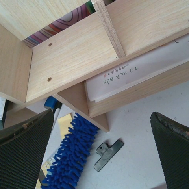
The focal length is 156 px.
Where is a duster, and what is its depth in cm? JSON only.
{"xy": [70, 158], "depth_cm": 40.2}
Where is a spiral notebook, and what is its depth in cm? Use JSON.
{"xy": [147, 75], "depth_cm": 32.8}
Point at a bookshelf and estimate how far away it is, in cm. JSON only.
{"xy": [77, 59], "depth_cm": 26.6}
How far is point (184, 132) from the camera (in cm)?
9.3
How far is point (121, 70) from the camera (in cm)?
35.8
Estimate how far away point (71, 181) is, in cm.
37.0
